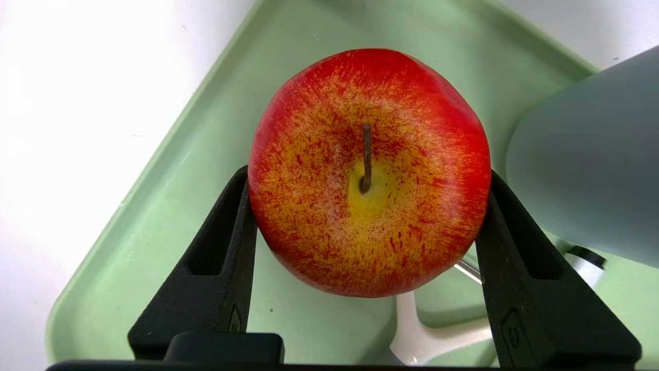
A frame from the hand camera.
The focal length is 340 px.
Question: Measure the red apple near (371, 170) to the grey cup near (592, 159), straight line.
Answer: 7.0 cm

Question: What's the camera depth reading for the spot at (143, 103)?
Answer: 16.7 cm

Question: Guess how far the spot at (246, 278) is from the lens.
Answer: 9.4 cm

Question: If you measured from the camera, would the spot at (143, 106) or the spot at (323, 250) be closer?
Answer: the spot at (323, 250)

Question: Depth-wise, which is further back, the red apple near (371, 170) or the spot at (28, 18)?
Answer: the spot at (28, 18)

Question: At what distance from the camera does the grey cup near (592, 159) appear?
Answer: 10.0 cm

